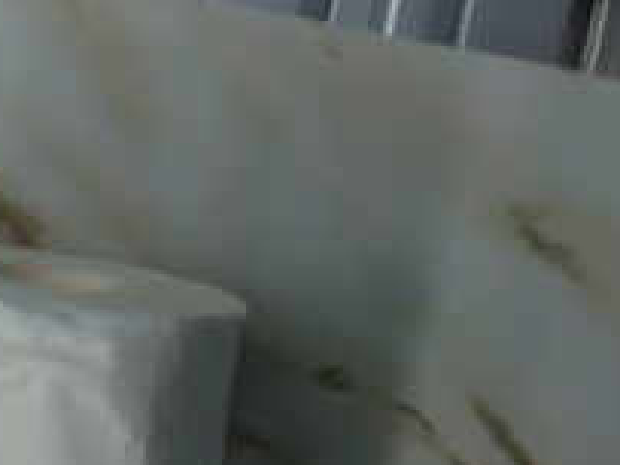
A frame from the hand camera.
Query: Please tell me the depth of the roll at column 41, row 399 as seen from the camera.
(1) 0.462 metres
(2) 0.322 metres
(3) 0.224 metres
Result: (2) 0.322 metres
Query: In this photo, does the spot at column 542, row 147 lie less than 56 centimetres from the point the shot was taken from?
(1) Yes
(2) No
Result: (1) Yes
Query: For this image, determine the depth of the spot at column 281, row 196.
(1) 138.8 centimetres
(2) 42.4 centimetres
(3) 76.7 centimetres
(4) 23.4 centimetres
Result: (2) 42.4 centimetres
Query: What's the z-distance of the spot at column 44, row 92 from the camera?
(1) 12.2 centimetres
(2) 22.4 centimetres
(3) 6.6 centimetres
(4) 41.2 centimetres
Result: (4) 41.2 centimetres
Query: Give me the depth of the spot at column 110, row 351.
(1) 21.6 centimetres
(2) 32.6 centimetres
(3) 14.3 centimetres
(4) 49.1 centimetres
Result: (2) 32.6 centimetres
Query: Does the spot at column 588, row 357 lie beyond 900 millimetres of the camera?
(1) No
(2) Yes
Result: (1) No
